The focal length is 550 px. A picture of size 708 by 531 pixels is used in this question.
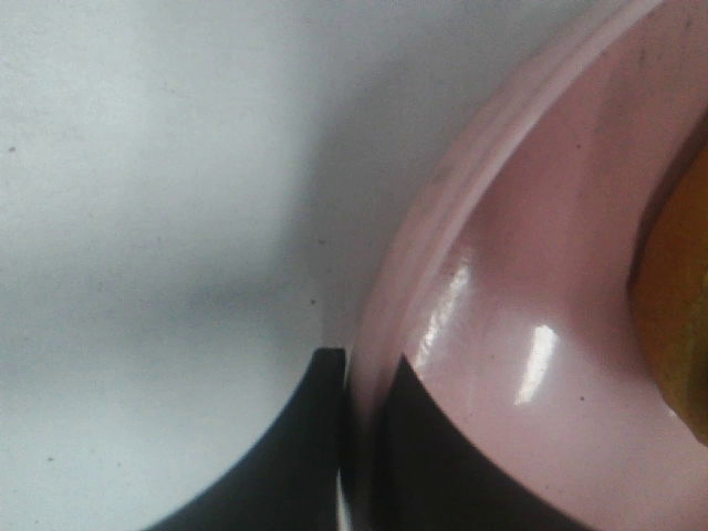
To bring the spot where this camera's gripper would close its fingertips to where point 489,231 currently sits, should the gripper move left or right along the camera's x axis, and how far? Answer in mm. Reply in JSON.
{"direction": "right", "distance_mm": 28}

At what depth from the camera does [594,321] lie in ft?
0.43

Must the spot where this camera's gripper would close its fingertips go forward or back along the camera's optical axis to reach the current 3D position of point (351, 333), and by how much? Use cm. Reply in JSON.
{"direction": "forward", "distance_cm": 2.1}

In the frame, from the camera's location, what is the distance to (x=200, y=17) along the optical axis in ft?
0.36

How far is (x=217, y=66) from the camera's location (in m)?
0.11

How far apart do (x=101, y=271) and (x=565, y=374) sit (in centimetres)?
11.0

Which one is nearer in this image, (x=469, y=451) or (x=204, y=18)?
(x=469, y=451)

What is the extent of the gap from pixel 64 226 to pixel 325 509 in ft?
0.27

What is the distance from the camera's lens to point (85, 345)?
0.12 meters

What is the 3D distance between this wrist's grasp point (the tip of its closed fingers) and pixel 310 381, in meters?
0.03

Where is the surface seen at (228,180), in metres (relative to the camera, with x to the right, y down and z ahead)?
(-0.027, -0.014, 0.121)

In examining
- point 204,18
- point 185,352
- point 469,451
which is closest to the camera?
point 469,451

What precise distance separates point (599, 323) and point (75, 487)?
0.13 metres

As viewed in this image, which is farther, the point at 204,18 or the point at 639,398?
the point at 639,398

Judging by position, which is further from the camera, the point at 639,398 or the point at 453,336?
the point at 639,398

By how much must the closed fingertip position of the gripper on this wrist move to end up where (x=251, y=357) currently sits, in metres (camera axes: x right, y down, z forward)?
(-0.025, -0.003, 0.016)

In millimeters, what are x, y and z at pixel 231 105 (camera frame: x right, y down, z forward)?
(-26, -29, 116)

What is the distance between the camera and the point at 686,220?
12.1 centimetres

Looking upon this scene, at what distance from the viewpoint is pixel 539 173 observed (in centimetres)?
11.5

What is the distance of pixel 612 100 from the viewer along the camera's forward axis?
114 millimetres

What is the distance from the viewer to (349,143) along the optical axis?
12.5 centimetres

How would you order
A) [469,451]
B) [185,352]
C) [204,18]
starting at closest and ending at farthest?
[469,451]
[204,18]
[185,352]

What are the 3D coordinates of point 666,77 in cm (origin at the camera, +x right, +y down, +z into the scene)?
(6.4, -3.4, 11.5)

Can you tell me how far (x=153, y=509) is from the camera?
5.64 inches

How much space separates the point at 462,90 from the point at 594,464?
0.336ft

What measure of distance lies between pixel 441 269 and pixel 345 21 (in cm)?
5.6
